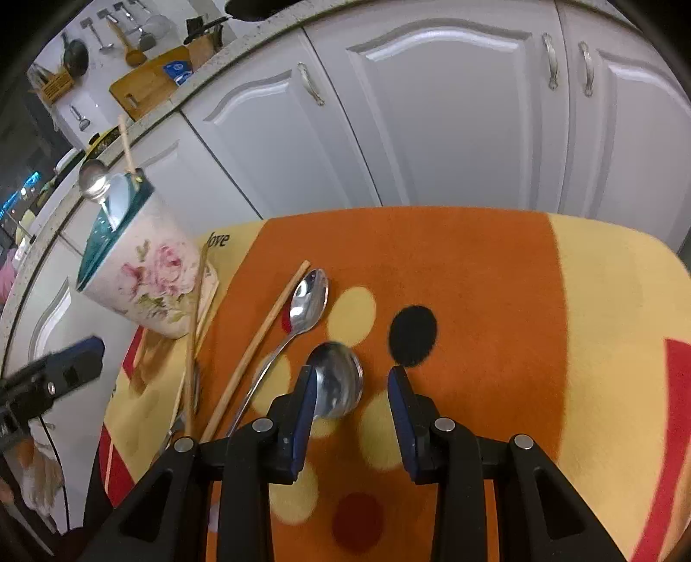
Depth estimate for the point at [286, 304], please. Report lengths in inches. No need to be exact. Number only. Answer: 7
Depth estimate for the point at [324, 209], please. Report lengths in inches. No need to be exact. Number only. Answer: 29
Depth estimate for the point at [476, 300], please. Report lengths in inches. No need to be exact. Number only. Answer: 5
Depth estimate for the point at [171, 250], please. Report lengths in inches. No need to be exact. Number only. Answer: 7
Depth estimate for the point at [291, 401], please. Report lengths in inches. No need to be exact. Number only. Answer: 4
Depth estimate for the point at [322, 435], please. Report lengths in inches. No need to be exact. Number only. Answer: 5
